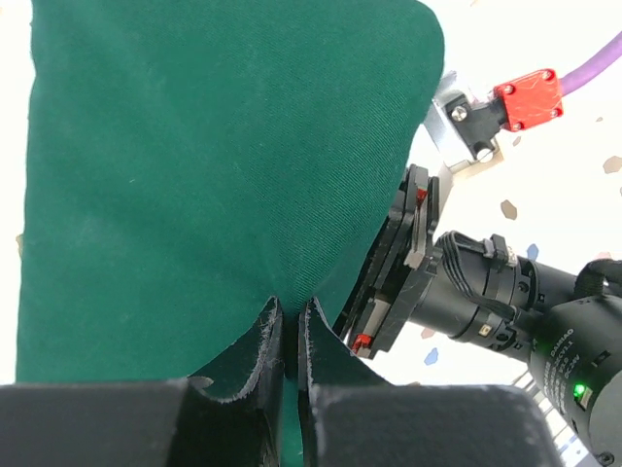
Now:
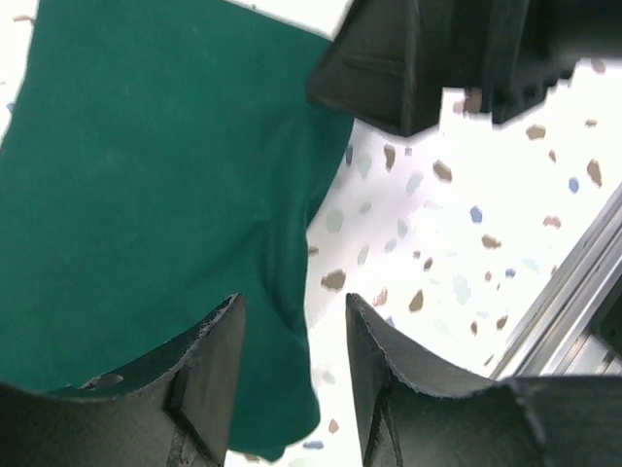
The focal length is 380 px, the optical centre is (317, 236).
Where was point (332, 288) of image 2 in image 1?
hidden
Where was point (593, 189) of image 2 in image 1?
out of view
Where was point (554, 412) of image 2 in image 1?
on the gripper
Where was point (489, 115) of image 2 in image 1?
moved
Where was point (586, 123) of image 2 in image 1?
out of view
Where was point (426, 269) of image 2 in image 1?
hidden
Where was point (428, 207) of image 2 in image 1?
hidden
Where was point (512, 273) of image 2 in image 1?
hidden
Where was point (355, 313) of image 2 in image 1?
on the gripper
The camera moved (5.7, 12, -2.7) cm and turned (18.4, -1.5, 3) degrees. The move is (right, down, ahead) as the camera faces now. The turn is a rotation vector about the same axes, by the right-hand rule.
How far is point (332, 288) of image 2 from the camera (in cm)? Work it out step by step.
In image 1: hidden, so can't triangulate
Depth by eye ≈ 29.3 cm
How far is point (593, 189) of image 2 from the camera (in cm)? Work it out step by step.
In image 1: out of view, so can't triangulate
Depth by eye ≈ 33.9 cm
